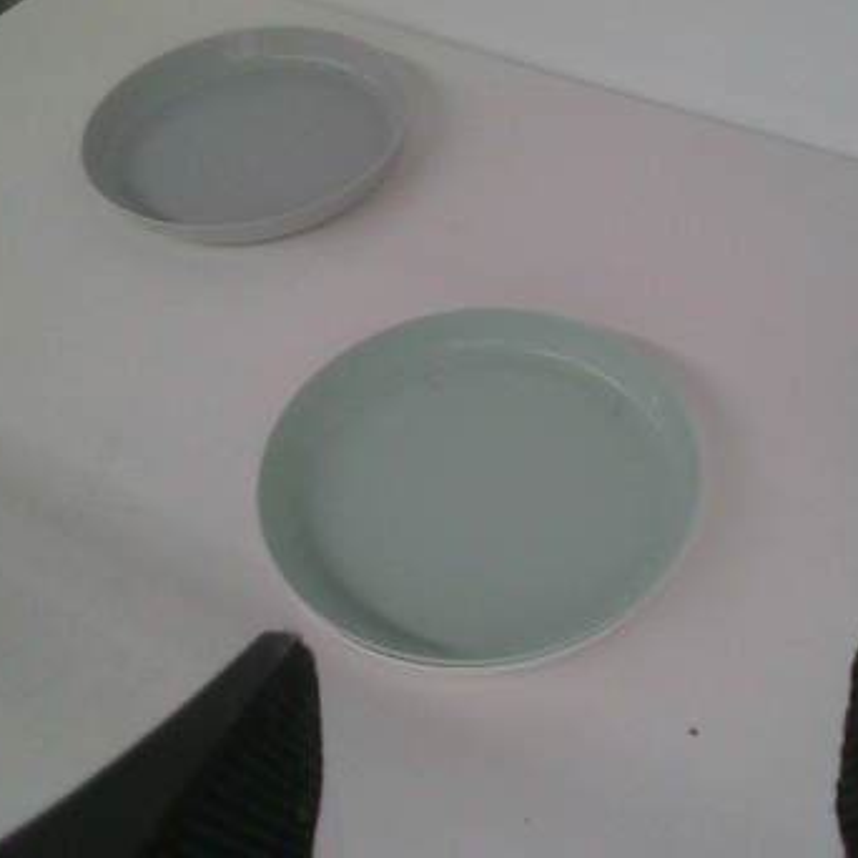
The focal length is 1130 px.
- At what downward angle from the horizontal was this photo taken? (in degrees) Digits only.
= 51
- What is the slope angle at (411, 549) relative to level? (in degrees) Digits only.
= 2
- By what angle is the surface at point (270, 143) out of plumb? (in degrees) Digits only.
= 89
